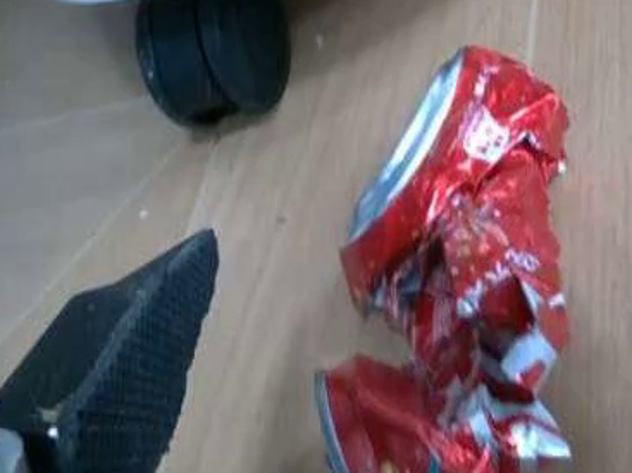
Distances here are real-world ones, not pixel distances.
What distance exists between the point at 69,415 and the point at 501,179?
0.107 m

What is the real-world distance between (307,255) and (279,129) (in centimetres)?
5.8

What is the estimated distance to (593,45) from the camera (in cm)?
18.5

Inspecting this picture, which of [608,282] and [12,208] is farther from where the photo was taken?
[12,208]

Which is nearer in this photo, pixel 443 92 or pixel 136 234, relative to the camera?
pixel 443 92

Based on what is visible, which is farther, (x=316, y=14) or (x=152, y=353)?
(x=316, y=14)

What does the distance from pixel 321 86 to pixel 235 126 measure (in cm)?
4.7

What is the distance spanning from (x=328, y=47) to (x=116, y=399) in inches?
7.70

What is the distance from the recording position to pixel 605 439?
13.8 centimetres

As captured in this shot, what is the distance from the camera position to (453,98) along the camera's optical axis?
5.80 inches

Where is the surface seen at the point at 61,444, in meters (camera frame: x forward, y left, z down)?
(0.076, 0.032, 0.020)

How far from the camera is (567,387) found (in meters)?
0.148

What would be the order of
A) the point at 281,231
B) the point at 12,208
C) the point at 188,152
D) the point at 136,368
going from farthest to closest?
the point at 12,208 > the point at 188,152 > the point at 281,231 > the point at 136,368

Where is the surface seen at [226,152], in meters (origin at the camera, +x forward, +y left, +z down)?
(0.269, 0.040, -0.030)

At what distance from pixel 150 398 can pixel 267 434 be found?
103mm

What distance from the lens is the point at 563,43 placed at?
0.630 feet

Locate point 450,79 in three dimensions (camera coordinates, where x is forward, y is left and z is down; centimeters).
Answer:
(15.1, -3.7, -3.3)

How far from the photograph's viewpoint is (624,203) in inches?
6.24

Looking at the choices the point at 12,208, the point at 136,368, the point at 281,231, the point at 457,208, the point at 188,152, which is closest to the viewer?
the point at 136,368

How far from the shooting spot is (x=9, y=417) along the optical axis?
8.1cm

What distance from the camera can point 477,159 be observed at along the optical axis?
0.473 feet

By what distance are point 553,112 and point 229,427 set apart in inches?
5.39

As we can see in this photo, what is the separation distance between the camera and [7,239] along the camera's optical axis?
0.345 m
